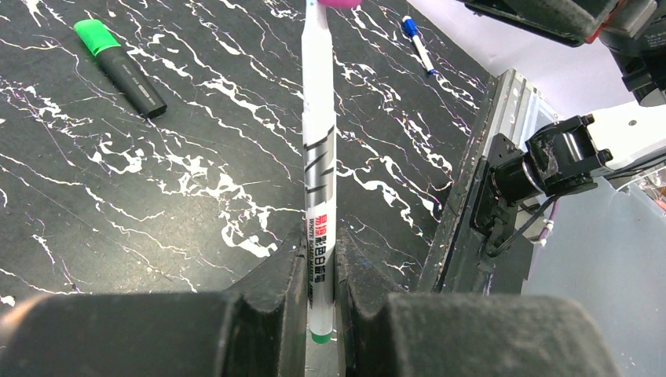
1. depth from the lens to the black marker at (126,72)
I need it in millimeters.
Estimated at 320 millimeters.
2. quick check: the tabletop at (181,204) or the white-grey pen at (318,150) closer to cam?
That's the white-grey pen.
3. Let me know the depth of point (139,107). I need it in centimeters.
Roughly 32.1 centimeters from the viewpoint.
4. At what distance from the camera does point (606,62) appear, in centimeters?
58.1 centimeters or so.
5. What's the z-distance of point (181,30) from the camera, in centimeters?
38.1 centimeters or so.
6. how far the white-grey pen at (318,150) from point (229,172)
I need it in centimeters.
They're about 26.4 centimeters apart.
